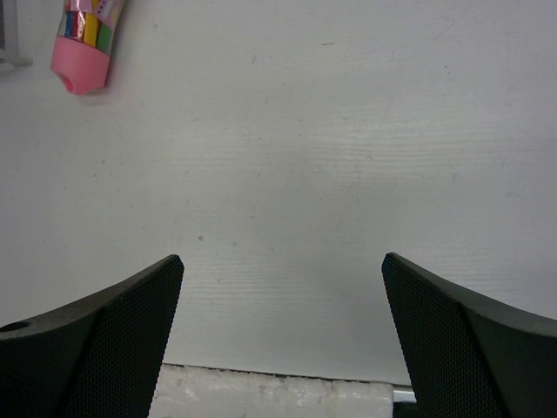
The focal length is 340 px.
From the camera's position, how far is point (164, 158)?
0.307 m

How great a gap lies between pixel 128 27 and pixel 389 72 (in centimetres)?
24.1

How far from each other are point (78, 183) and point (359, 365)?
0.304 m

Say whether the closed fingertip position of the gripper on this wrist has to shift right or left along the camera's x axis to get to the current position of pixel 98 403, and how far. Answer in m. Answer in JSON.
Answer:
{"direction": "left", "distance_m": 0.044}

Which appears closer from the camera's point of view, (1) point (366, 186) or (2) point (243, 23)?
(1) point (366, 186)

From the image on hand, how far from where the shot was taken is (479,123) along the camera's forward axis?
0.252 metres

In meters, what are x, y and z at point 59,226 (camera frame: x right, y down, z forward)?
(-0.222, 0.012, 0.333)

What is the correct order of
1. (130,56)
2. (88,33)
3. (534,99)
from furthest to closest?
(130,56) > (88,33) > (534,99)

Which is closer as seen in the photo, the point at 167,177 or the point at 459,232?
the point at 459,232

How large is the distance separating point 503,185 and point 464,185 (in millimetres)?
27

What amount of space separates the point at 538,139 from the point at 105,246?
0.370 m

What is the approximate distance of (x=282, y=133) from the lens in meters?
0.284

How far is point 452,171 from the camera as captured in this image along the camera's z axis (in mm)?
256

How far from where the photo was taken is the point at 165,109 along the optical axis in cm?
30.7

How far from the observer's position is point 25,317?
0.342m

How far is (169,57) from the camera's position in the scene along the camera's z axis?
1.003 ft

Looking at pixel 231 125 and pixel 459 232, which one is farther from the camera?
pixel 231 125

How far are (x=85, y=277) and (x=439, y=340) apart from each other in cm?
33.0

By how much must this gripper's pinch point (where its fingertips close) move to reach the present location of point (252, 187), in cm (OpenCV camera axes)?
(-2.6, -4.0, 14.1)

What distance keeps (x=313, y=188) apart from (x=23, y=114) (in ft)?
0.996

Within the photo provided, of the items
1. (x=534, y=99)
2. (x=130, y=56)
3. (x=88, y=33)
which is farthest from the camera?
(x=130, y=56)

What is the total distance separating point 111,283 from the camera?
0.320 metres

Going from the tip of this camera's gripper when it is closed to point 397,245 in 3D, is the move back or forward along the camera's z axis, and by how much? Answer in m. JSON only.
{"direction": "forward", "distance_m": 0.116}

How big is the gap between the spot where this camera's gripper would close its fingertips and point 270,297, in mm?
148

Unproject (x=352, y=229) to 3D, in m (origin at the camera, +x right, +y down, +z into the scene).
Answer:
(0.054, 0.012, 0.272)

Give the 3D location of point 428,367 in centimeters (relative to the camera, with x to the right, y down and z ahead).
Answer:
(4.4, 4.7, 10.3)

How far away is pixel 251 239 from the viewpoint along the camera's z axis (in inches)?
11.44
